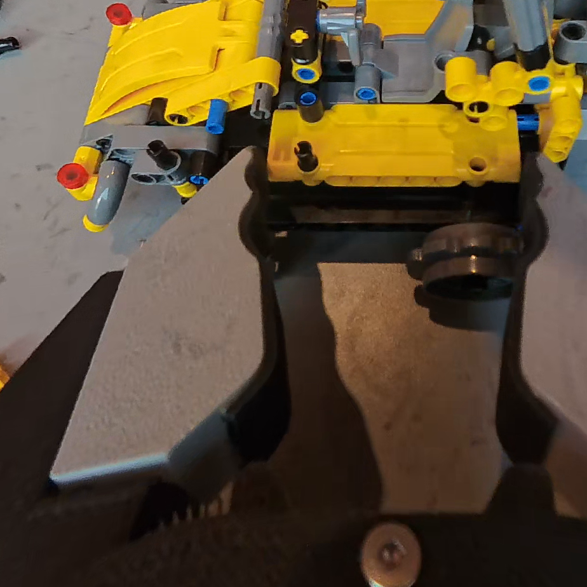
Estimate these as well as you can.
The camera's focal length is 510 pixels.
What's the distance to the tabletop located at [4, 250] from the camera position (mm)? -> About 202 mm
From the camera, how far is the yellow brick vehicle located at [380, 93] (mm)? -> About 135 mm
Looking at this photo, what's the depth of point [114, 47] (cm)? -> About 16.3 cm
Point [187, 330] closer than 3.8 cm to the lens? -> No
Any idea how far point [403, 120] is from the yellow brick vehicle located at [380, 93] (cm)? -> About 1.0 cm
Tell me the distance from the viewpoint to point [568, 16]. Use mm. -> About 108 mm
